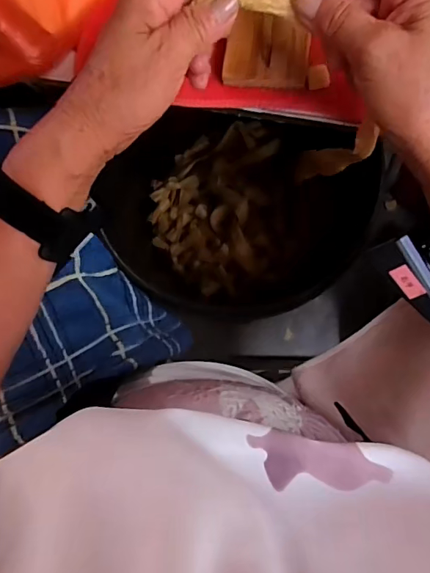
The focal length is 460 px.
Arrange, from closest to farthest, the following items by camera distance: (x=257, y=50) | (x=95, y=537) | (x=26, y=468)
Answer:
(x=95, y=537)
(x=26, y=468)
(x=257, y=50)

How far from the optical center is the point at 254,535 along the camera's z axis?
198 mm

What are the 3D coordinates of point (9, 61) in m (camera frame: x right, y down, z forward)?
(-0.156, -0.170, 0.345)

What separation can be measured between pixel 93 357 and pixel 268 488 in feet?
0.823

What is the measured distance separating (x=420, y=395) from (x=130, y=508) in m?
0.251

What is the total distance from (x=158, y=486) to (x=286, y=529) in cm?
6.4

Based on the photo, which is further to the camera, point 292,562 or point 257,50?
point 257,50

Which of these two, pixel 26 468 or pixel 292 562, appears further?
pixel 26 468

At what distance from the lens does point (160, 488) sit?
197 mm

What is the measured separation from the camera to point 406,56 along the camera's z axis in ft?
0.772

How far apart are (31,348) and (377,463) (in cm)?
30.1

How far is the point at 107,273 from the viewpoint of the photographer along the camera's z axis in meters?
0.456

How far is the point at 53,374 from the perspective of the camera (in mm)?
415

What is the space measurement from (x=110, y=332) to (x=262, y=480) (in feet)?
0.842

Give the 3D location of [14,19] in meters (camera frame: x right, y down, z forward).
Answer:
(-0.143, -0.190, 0.325)

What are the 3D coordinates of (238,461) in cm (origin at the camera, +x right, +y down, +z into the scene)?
(1.2, 8.9, 23.6)

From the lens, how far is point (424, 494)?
22.5cm

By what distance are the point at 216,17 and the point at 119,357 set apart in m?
0.303

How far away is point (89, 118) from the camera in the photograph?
255mm

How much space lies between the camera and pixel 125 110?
25.9cm

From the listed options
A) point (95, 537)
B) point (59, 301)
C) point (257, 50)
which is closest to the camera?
point (95, 537)

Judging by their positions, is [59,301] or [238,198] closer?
[59,301]

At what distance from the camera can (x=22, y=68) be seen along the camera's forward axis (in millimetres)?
348
